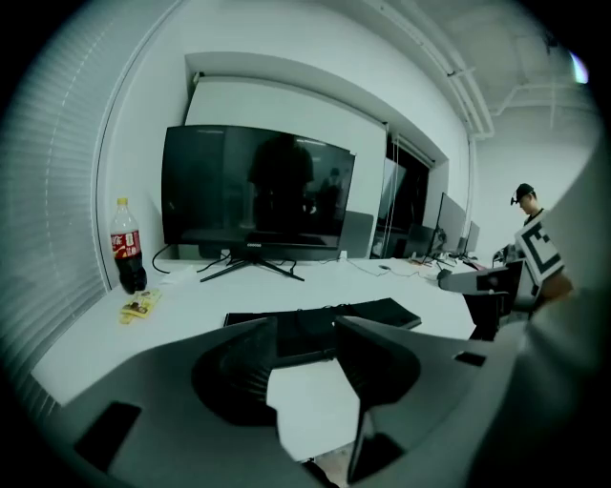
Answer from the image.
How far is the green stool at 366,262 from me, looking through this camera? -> not in this picture
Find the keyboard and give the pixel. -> 383,314
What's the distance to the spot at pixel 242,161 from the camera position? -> 37.0 cm
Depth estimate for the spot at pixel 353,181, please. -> 87.4 cm
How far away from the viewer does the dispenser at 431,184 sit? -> no dispenser visible
